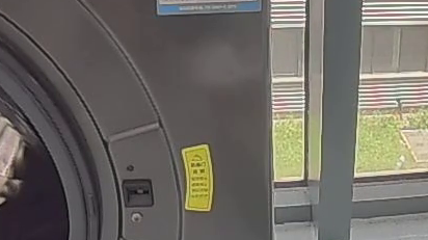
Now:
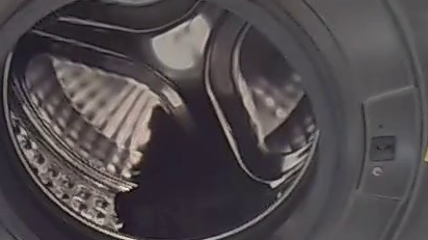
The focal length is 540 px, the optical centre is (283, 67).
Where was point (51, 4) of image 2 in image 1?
out of view
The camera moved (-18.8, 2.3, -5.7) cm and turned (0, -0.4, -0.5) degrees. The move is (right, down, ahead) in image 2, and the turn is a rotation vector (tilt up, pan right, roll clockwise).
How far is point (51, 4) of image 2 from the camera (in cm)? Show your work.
In image 1: out of view, so can't triangulate
Depth ≈ 38.0 cm
